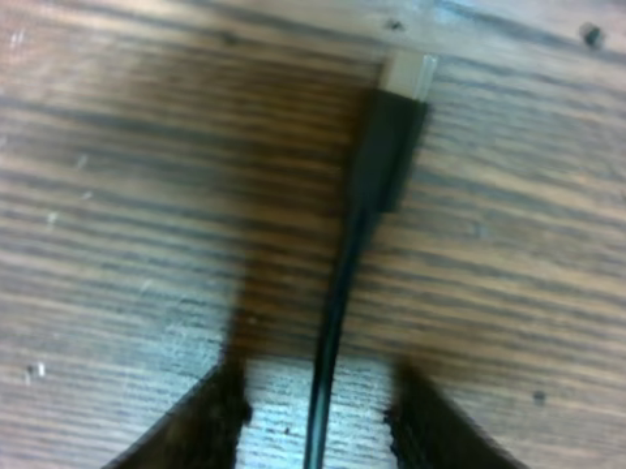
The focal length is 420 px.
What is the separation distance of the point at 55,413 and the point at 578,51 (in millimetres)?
137

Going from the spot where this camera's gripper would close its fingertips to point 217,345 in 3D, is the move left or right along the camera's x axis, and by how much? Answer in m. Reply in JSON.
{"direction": "left", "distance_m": 0.024}

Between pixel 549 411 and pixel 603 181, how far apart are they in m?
0.055

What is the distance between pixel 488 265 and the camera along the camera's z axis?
0.289ft

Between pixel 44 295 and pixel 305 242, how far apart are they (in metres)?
0.058

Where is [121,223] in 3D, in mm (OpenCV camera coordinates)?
(-39, -2, 88)

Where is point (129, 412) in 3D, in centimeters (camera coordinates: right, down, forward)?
(-4.4, 4.3, 10.2)

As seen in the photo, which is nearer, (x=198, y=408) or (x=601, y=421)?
(x=198, y=408)

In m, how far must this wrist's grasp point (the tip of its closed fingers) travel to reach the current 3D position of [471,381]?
0.034

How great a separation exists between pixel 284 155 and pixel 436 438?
5.7 centimetres

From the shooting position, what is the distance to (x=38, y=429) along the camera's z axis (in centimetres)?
10.5

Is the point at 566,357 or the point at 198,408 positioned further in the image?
the point at 566,357

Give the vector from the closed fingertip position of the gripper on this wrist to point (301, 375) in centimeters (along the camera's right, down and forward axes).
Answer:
(-0.5, -0.2, 0.2)

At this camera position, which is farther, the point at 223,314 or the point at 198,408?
the point at 223,314

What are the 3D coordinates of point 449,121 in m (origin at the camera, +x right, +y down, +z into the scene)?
(0.026, -0.022, 0.080)

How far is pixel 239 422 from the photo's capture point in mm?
96

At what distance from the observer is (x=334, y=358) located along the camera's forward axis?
3.75 inches

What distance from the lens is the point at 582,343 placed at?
9.3cm

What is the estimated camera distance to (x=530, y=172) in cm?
8.2

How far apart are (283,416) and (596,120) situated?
9.2 cm

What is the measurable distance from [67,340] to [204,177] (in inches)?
1.99

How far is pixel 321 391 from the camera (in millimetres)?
97

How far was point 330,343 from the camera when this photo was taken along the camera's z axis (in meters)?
0.093

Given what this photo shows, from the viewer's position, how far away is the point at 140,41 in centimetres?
7.7
